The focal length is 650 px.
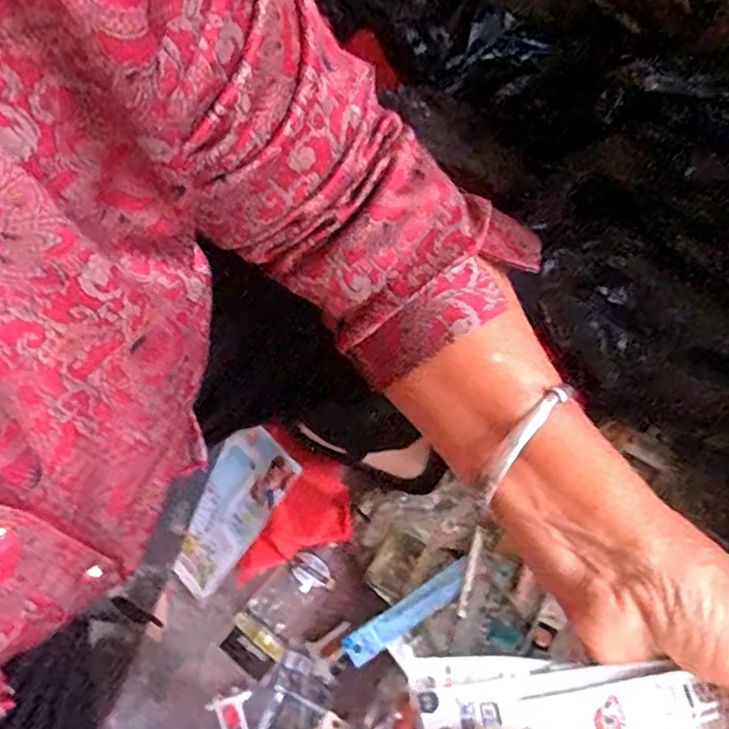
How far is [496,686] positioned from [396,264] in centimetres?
17.2

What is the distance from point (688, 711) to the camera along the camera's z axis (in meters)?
0.241

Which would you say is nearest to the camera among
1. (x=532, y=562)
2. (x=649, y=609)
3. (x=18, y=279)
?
(x=18, y=279)

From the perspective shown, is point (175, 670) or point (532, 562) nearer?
point (532, 562)

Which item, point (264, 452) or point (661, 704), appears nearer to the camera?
point (661, 704)

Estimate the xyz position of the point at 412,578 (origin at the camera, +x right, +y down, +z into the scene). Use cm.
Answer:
(4.8, 21.5, 65.6)

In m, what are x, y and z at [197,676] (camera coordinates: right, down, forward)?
(-0.171, 0.322, 0.670)

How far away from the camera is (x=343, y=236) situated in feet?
0.888

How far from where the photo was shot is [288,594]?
68.6 centimetres

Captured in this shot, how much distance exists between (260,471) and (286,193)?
473 millimetres

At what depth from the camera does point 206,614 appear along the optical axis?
69.0 centimetres

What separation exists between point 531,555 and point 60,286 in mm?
193

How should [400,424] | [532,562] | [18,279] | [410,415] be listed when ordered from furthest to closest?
[400,424] > [410,415] > [532,562] > [18,279]

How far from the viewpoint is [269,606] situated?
68.2cm

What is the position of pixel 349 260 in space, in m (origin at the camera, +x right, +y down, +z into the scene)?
(-0.006, -0.044, 0.271)

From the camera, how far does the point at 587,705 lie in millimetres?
245

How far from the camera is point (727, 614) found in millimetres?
224

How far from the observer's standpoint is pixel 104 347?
8.33 inches

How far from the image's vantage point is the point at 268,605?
0.682 m

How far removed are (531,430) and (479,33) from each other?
0.614m

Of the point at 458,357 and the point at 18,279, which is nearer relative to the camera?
the point at 18,279

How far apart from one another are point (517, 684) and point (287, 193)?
0.692ft

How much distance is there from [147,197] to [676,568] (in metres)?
0.221
